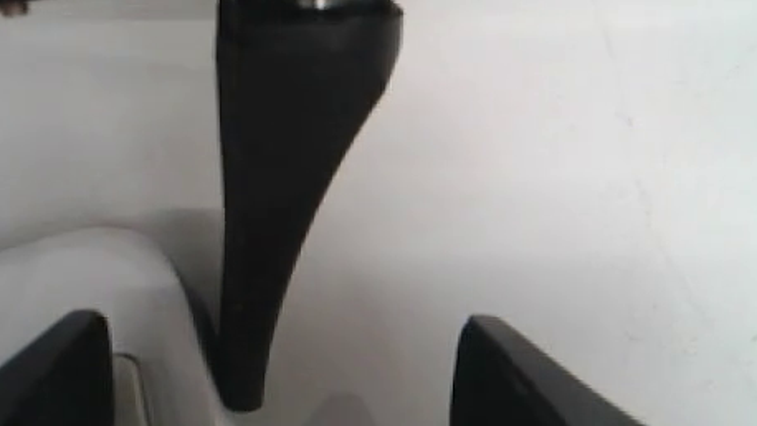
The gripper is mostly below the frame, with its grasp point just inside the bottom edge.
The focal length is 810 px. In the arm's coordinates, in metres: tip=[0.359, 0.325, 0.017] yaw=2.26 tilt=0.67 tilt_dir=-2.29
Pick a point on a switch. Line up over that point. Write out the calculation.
Switch: at (131, 411)
Going straight down, the gripper lands at: (297, 418)
Error right in the picture ≈ -0.024 m
Error up in the picture ≈ 0.001 m
Picture right, in the arm's axes = (cos(yaw), sin(yaw)) = (cos(2.26), sin(2.26)) = (-0.636, 0.772)
Picture up, in the arm's axes = (-sin(yaw), cos(yaw)) = (-0.772, -0.636)
Move = error right × picture right + error up × picture up = -0.024 × (-0.636, 0.772) + 0.001 × (-0.772, -0.636) = (0.014, -0.019) m
New position = tip + move = (0.359, 0.325) + (0.014, -0.019) = (0.373, 0.306) m
Length of the move = √(0.014² + (-0.019)²) = 0.024 m
Lined up before moving (within 0.02 m)? 0.024 ≥ 0.02, so no
